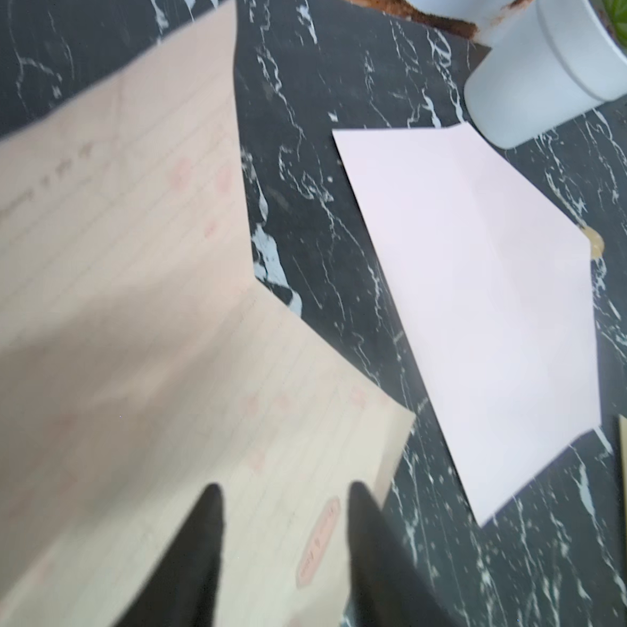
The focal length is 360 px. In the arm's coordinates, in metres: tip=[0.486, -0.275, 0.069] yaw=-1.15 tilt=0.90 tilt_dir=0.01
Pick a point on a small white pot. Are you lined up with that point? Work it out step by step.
Small white pot: at (550, 82)
Going straight down, the gripper lands at: (227, 478)
Gap right in the image ≈ 0.186 m
Gap up in the image ≈ 0.218 m
Image right, in the arm's axes = (cos(yaw), sin(yaw)) = (cos(-1.15), sin(-1.15)) = (0.408, -0.913)
Image up, in the arm's axes = (-sin(yaw), cos(yaw)) = (0.913, 0.408)
Move = gap right * image right + gap up * image up = 0.186 * (0.408, -0.913) + 0.218 * (0.913, 0.408) = (0.275, -0.081) m
Target = tip + move = (0.486, -0.275) + (0.275, -0.081) = (0.761, -0.356) m
Distance to move = sqrt(0.275^2 + (-0.081)^2) = 0.287 m
Lined up (within 0.02 m)? 0.287 >= 0.02, so no
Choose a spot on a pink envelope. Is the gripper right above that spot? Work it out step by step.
Pink envelope: at (479, 297)
Going straight down, the gripper lands at: (227, 478)
Gap right in the image ≈ 0.158 m
Gap up in the image ≈ 0.091 m
Image right, in the arm's axes = (cos(yaw), sin(yaw)) = (cos(-1.15), sin(-1.15)) = (0.408, -0.913)
Image up, in the arm's axes = (-sin(yaw), cos(yaw)) = (0.913, 0.408)
Move = gap right * image right + gap up * image up = 0.158 * (0.408, -0.913) + 0.091 * (0.913, 0.408) = (0.148, -0.107) m
Target = tip + move = (0.486, -0.275) + (0.148, -0.107) = (0.634, -0.382) m
Distance to move = sqrt(0.148^2 + (-0.107)^2) = 0.183 m
Lined up (within 0.02 m)? 0.183 >= 0.02, so no
